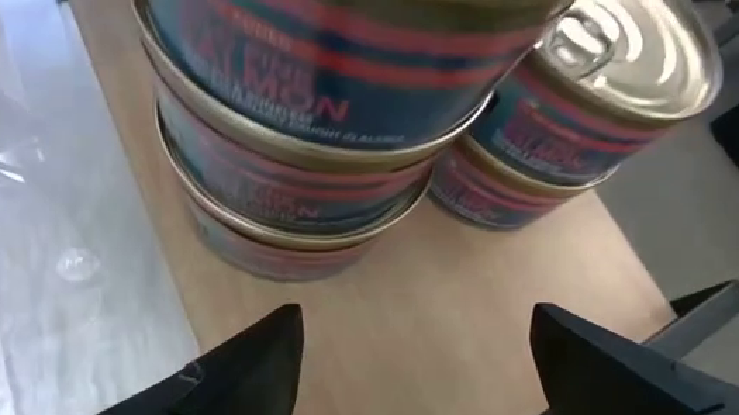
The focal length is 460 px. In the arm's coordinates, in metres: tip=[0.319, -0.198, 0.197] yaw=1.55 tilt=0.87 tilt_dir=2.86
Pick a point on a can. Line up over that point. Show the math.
Can: at (617, 76)
Spot straight below the gripper: (364, 380)
Error right in the picture ≈ 0.051 m
Error up in the picture ≈ 0.073 m
Picture right, in the arm's axes = (cos(yaw), sin(yaw)) = (cos(1.55), sin(1.55)) = (0.021, 1.000)
Picture up, in the arm's axes = (-sin(yaw), cos(yaw)) = (-1.000, 0.021)
Move = error right × picture right + error up × picture up = 0.051 × (0.021, 1.000) + 0.073 × (-1.000, 0.021) = (-0.072, 0.053) m
New position = tip + move = (0.319, -0.198) + (-0.072, 0.053) = (0.247, -0.145) m
Distance to move = √((-0.072)² + 0.053²) = 0.089 m
Lined up to begin with (within 0.02 m)? 0.089 ≥ 0.02, so no
